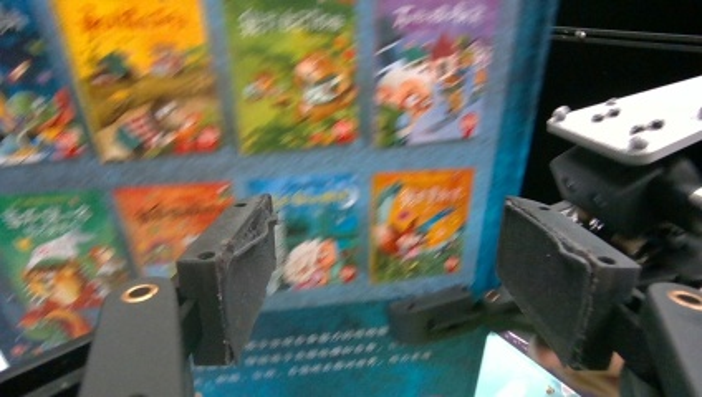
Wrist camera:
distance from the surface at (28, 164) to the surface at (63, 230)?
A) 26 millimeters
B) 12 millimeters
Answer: A
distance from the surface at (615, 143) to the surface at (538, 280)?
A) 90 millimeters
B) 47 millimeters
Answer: A
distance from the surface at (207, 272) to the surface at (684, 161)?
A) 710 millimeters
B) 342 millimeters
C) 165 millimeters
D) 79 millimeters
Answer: C
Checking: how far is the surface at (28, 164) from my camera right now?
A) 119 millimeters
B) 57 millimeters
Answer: A
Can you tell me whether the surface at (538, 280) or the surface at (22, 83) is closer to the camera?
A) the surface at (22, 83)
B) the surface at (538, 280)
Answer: B
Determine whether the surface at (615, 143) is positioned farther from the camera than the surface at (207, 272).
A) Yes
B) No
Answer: A
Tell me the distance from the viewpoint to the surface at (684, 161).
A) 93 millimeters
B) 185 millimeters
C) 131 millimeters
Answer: C
